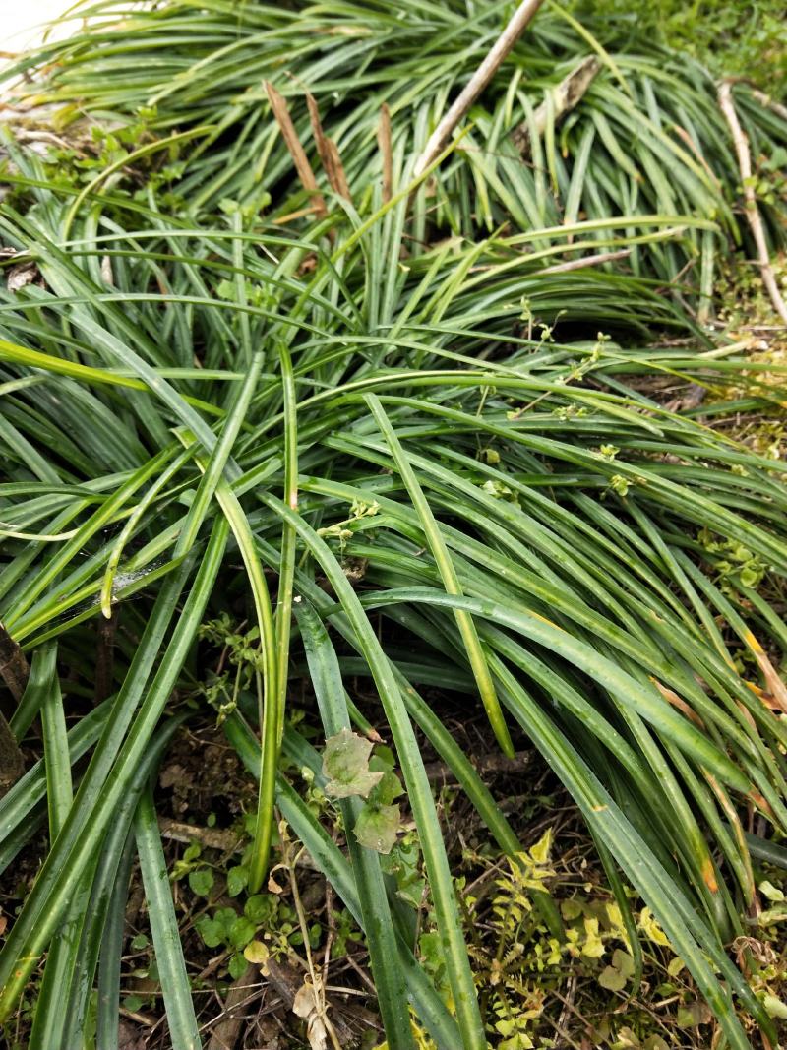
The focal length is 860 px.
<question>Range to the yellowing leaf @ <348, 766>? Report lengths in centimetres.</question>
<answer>about 50 cm</answer>
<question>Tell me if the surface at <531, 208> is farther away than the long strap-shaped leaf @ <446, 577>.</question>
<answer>yep</answer>
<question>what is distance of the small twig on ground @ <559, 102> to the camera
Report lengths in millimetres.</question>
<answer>about 993 mm</answer>
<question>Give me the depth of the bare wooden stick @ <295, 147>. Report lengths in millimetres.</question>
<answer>about 896 mm</answer>
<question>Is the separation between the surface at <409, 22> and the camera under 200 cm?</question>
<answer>yep</answer>
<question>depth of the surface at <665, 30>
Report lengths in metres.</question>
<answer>about 1.18 m</answer>
